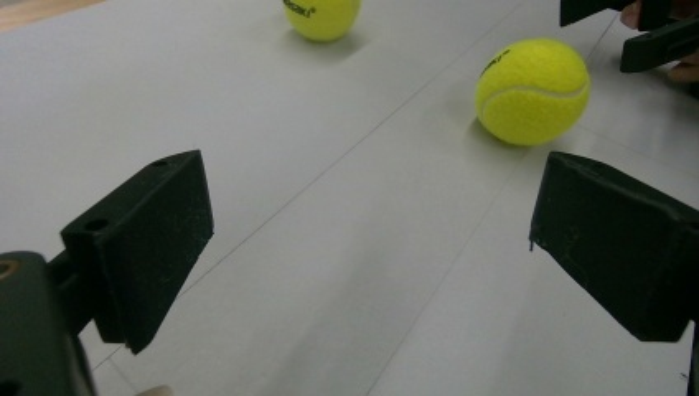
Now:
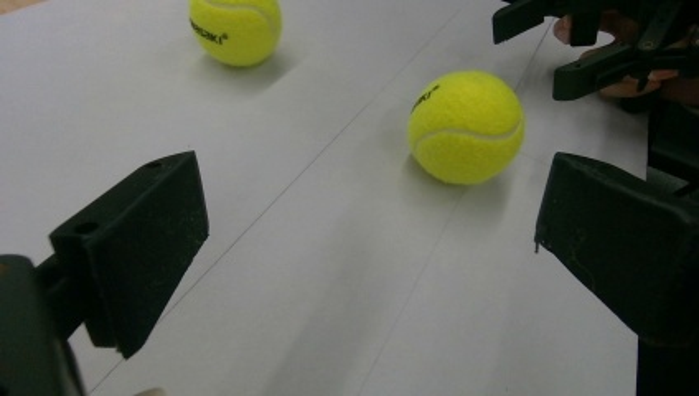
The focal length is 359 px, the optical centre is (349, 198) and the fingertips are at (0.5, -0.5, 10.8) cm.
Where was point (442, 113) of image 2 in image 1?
[512, 72]
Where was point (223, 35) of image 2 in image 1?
[311, 9]
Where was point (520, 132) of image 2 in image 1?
[585, 94]
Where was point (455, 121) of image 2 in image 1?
[524, 78]
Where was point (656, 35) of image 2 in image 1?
out of view
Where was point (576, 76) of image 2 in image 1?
[645, 48]
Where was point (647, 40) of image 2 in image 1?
out of view
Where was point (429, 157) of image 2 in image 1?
[496, 115]
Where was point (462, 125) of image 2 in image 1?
[531, 82]
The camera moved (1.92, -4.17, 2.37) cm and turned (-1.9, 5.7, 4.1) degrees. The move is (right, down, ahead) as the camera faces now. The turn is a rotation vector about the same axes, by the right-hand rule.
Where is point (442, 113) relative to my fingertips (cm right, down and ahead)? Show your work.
In image 1: (512, 72)
Lens distortion: small
Corrected for the turn = (512, 72) rotated by (1.9, -5.7, -4.1) degrees = (463, 54)
Parallax in y = 54 - 113 = -59 px
Pixels from centre = 54 - 198 = -144 px
Depth = (focal length * move down - pixels from centre * move ahead) / parallax = (359 * (-4.17) - (-144) * 2.37) / (-59) = (-1497.03 - (-341.28)) / (-59) = -1155.75 / (-59) = 19.6 cm
Right of the camera = (x - centre x) * depth / focal length = (442 - 349) * 19.6 / 359 = 5.1 cm
Down from the camera = (y - centre y) * depth / focal length = (113 - 198) * 19.6 / 359 = -4.6 cm
From the fingertips = (right, down, depth) - fingertips = (5.1, -4.6, 19.6) - (0.5, -0.5, 10.8) = (4.6, -4.1, 8.8) cm
Between the fingers? no
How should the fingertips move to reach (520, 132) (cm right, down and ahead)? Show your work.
In image 1: (585, 94)
Lens distortion: small
Corrected for the turn = (585, 94) rotated by (1.9, -5.7, -4.1) degrees = (531, 73)
Parallax in y = 73 - 132 = -59 px
Pixels from centre = 73 - 198 = -125 px
Depth = (focal length * move down - pixels from centre * move ahead) / parallax = (359 * (-4.17) - (-125) * 2.37) / (-59) = (-1497.03 - (-296.25)) / (-59) = -1200.78 / (-59) = 20.4 cm
Right of the camera = (x - centre x) * depth / focal length = (520 - 349) * 20.4 / 359 = 9.7 cm
Down from the camera = (y - centre y) * depth / focal length = (132 - 198) * 20.4 / 359 = -3.8 cm
From the fingertips = (right, down, depth) - fingertips = (9.7, -3.8, 20.4) - (0.5, -0.5, 10.8) = (9.2, -3.3, 9.6) cm
Between the fingers? no
